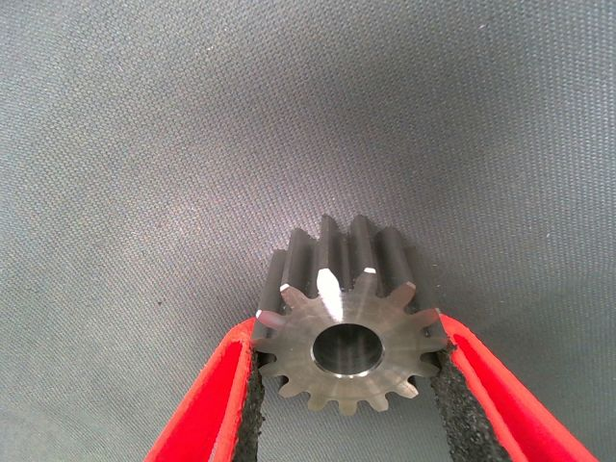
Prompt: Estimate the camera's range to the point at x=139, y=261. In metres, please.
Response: 0.10 metres

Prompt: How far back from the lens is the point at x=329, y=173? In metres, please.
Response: 0.09 metres

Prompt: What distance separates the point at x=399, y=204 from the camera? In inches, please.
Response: 4 inches

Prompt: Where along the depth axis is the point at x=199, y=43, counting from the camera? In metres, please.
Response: 0.08 metres

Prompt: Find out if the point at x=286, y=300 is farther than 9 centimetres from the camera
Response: no

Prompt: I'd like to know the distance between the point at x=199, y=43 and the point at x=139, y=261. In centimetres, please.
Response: 6 centimetres

